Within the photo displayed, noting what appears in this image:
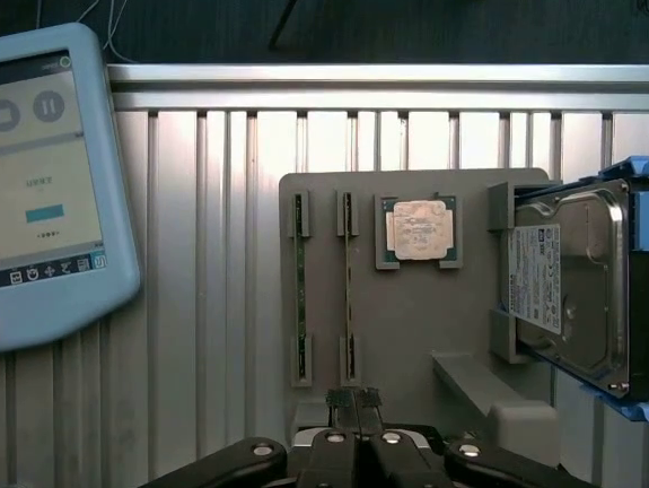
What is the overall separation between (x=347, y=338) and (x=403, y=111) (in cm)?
18.2

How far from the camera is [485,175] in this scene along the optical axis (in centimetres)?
34.3

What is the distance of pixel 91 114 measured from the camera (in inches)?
12.73

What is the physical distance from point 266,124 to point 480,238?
0.19 metres

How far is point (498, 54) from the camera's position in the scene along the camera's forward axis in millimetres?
1157

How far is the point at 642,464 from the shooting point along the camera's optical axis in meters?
0.35

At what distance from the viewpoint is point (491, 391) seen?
0.26 m

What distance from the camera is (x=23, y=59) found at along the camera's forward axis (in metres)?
0.33

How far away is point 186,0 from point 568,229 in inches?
49.64

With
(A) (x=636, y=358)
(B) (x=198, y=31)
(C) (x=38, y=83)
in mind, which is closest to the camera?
(A) (x=636, y=358)

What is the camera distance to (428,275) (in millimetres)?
342

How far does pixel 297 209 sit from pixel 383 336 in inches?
4.63

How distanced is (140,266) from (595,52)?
50.84 inches

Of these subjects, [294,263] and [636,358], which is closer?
[636,358]

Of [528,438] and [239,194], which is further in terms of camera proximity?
[239,194]

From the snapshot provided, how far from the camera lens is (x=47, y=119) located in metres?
0.33

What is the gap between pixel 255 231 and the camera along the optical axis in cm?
35.3

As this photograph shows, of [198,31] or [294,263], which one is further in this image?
[198,31]

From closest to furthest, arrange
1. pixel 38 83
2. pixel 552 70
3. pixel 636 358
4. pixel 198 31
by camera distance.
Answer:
pixel 636 358, pixel 38 83, pixel 552 70, pixel 198 31

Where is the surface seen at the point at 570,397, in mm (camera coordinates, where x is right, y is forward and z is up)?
(195, 348, -121)

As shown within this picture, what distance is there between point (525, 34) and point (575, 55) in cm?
14.2

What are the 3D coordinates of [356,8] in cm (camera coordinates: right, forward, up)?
(8.3, 116.7, 61.5)

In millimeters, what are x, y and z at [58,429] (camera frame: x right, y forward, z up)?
(-219, 358, -153)
